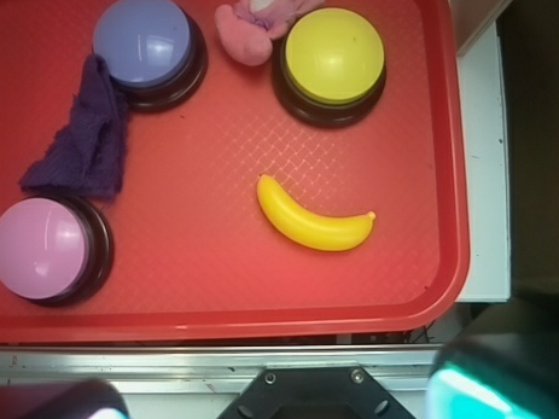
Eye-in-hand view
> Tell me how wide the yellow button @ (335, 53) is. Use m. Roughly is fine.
about 0.07 meters
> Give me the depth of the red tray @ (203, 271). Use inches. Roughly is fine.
about 12 inches
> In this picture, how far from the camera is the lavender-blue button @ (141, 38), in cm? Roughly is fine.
about 27 centimeters
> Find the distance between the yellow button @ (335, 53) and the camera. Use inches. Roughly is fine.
about 11 inches
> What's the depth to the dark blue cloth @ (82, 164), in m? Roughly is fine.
about 0.28 meters
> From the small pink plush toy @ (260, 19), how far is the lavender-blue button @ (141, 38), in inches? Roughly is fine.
about 3 inches
